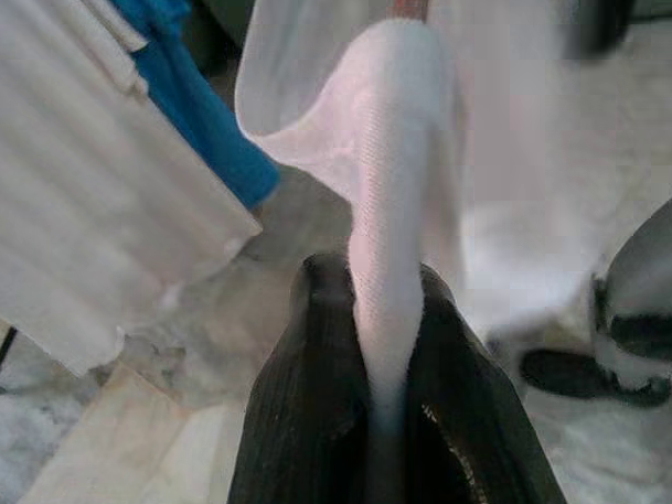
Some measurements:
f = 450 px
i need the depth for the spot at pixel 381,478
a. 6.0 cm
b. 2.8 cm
a. 6.0 cm

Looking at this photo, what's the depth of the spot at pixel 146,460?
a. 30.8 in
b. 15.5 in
a. 30.8 in

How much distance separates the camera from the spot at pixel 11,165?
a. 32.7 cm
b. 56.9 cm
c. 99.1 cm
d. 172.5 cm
b. 56.9 cm

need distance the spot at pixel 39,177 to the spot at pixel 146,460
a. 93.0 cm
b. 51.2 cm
b. 51.2 cm

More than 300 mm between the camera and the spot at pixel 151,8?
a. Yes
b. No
a. Yes

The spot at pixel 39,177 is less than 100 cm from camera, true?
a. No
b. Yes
b. Yes

